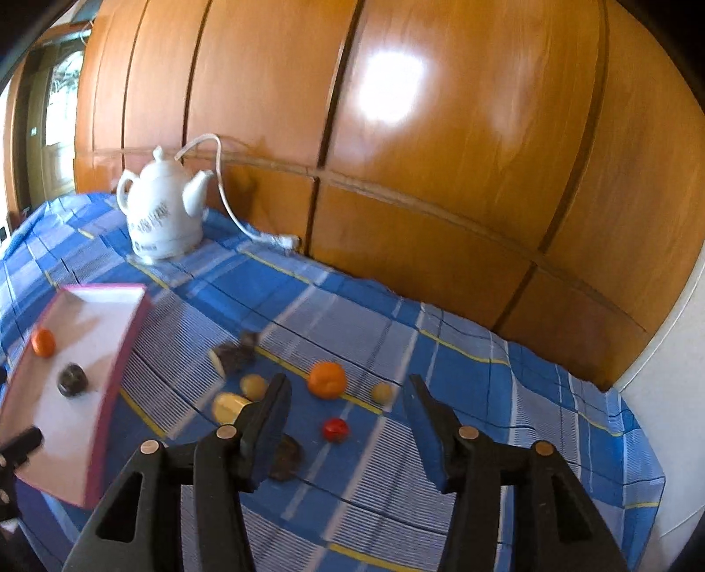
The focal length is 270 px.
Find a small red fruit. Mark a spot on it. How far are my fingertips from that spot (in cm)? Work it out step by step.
Where the fingertips would meet: pixel (349, 381), depth ≈ 12.9 cm
Small red fruit: pixel (335, 429), depth ≈ 24.0 cm
Forward = object depth - fingertip depth = 24.0 - 12.9 = 11.1 cm
Right of the fingertips ≈ -1.2 cm
Down from the fingertips ≈ 8.0 cm
Distance = √(forward² + right² + down²) = √(11.1² + (-1.2)² + 8.0²) = 13.7 cm
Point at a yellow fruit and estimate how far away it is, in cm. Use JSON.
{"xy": [229, 405], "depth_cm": 22.7}
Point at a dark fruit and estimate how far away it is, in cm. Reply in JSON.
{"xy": [287, 458], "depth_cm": 20.5}
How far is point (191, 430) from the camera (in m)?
0.214
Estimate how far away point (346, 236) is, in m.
0.468
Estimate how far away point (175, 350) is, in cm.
27.7
